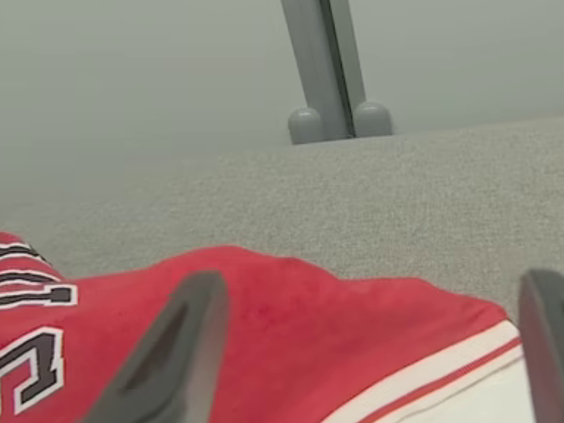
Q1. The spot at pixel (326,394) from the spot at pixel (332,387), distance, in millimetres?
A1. 3 mm.

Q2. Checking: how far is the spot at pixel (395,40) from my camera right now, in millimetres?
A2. 728 mm.

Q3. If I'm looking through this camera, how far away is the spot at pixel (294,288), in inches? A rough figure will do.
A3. 10 in.

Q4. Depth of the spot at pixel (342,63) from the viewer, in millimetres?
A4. 775 mm.

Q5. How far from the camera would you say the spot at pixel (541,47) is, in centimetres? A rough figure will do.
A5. 70 cm.

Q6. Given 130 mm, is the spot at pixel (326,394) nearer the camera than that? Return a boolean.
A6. False

